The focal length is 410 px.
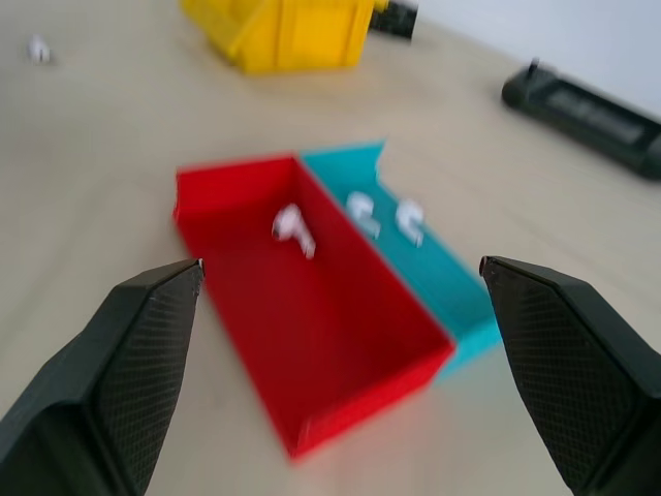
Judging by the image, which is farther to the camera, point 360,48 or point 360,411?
point 360,48

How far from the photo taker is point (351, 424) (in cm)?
18.4

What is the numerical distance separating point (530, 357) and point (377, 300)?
0.137 m

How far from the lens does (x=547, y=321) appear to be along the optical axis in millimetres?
75

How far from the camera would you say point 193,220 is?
26.1 centimetres

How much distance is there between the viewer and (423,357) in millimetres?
191

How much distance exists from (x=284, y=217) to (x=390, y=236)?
3.03 inches

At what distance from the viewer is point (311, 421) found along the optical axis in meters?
0.156

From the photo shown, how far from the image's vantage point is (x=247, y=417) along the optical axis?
0.182 m

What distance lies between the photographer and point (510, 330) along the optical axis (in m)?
0.090

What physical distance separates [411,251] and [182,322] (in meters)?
0.211

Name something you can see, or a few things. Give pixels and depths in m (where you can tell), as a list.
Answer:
- blue tray (434, 269): 0.270 m
- red tray (341, 341)
- yellow bin (278, 31): 0.403 m

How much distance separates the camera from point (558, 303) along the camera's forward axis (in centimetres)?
7.2

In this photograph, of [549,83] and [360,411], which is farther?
[549,83]

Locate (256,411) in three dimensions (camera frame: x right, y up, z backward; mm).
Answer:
(-31, -75, -185)

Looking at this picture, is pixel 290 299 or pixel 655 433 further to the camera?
pixel 290 299

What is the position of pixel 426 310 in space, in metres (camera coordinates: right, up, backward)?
(0.047, -0.029, -0.190)

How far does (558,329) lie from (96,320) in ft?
0.264
